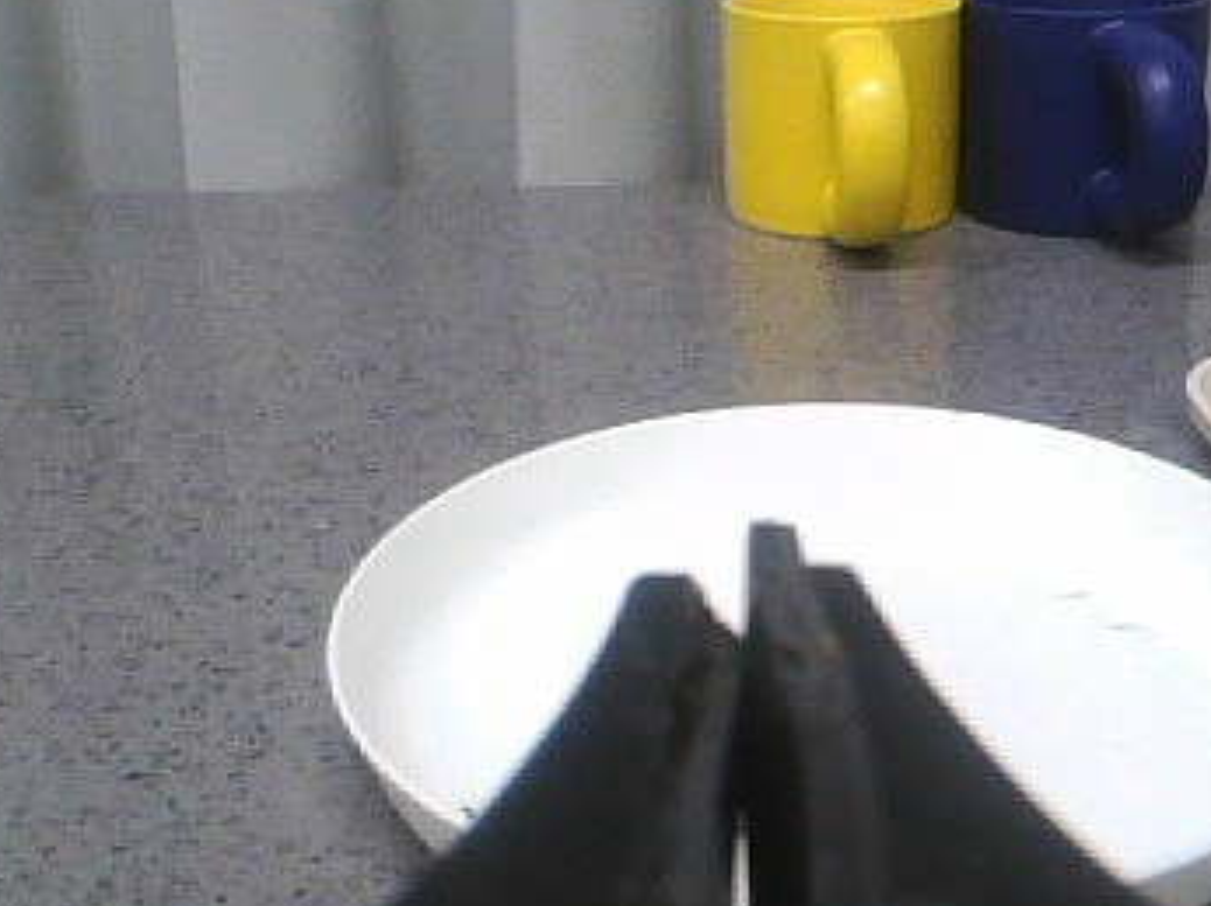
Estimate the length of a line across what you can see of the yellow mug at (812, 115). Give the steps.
Physical span ≈ 8.3 cm
Edge pixels: (726, 115), (957, 115)
Apparent span = 957 − 726 = 231 px
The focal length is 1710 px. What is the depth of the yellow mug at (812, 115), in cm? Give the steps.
Depth = focal length × physical span ÷ apparent span = 1710 × 8.3 ÷ 231 = 61.4 cm
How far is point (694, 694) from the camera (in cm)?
9.9
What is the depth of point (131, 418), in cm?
45.9
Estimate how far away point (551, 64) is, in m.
0.679
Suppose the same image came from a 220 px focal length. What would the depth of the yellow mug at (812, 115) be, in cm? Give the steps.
Depth = focal length × physical span ÷ apparent span = 220 × 8.3 ÷ 231 = 7.9 cm
